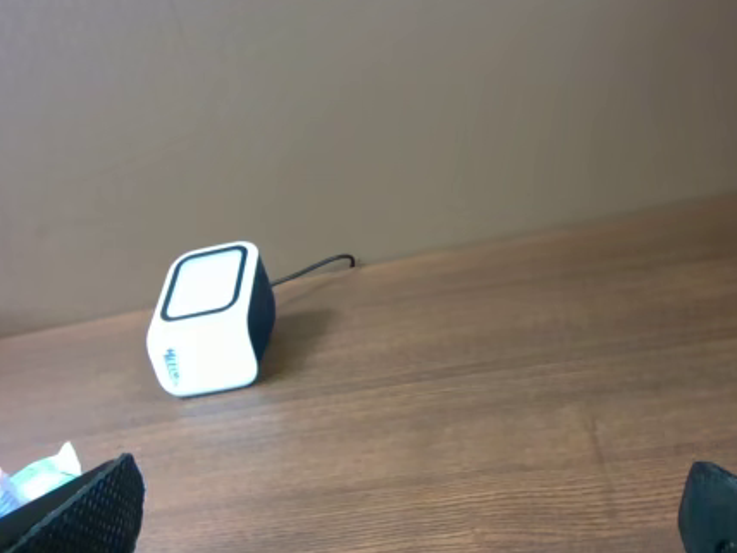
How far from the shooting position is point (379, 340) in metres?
0.49

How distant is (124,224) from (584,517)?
1.844ft

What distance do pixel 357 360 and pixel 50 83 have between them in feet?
1.38

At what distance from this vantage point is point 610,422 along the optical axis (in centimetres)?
33.2

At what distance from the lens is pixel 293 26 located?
21.04 inches

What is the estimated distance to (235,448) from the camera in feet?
1.34

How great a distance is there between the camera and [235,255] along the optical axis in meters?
0.52

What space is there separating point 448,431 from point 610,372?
4.68 inches

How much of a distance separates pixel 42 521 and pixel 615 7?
0.57 meters

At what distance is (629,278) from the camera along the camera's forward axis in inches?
18.48

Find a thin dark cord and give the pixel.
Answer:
(321,262)

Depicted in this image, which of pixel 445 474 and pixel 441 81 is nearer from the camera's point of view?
pixel 445 474

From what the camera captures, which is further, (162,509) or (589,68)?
(589,68)

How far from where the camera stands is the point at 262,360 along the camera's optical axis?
20.02 inches

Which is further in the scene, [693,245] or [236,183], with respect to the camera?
[236,183]

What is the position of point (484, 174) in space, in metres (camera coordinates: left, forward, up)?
(-0.123, 0.580, 0.107)

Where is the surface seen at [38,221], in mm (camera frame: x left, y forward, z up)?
(369, 656, 62)

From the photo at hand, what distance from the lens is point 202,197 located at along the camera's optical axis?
624 mm
